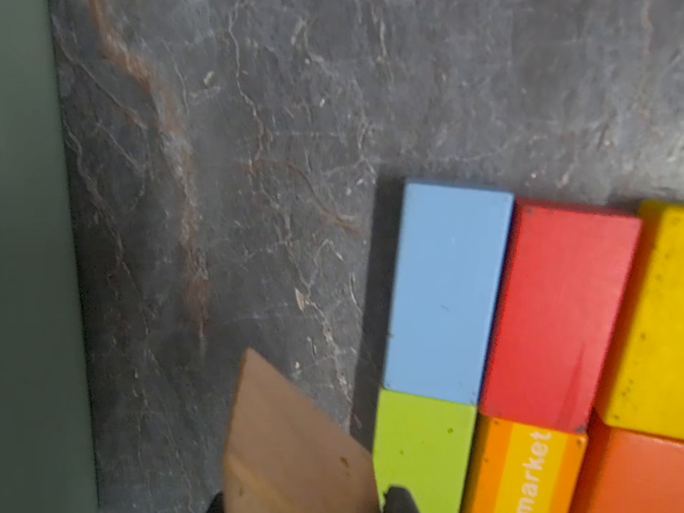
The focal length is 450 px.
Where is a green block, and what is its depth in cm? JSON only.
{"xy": [424, 430], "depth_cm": 14.4}
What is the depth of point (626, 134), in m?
0.124
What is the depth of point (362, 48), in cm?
13.3
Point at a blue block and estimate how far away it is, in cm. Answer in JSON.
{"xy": [455, 221], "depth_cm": 12.5}
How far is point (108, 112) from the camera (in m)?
0.156
